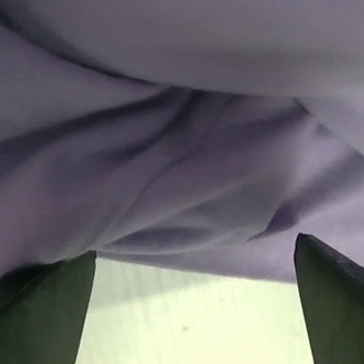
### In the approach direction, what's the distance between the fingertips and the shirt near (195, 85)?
19 mm.

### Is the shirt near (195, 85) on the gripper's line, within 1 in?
No.

